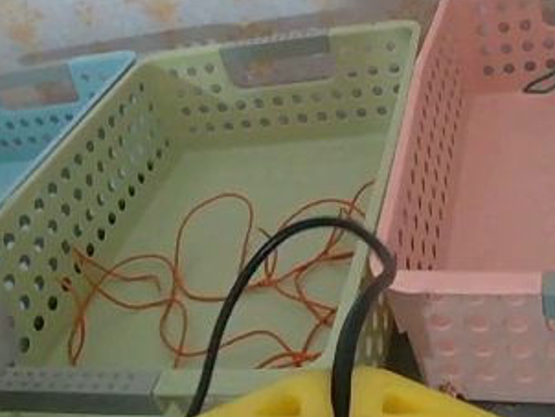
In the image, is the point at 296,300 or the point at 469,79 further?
the point at 469,79

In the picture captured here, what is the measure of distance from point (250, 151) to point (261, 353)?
0.20 m

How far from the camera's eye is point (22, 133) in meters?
0.61

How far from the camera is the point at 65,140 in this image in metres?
0.45

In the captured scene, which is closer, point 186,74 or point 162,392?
point 162,392

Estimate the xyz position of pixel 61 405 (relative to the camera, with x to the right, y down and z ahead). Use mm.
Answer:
(-79, 72, 280)

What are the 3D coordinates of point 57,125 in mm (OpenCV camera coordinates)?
(-177, -68, 596)

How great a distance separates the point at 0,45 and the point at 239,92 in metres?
0.29

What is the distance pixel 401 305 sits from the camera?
27.8 cm

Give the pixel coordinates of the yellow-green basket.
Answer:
[300,57]

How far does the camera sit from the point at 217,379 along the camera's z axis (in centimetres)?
25.8

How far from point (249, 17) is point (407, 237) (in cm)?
34.1

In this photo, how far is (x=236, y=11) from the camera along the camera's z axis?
60.0cm

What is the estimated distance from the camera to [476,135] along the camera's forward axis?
1.544 ft

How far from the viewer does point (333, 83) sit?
49.0cm

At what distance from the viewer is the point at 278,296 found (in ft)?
1.32

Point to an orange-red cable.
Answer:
(269, 281)

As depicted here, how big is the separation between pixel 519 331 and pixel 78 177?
0.29 metres

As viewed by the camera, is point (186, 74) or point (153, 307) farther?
point (186, 74)
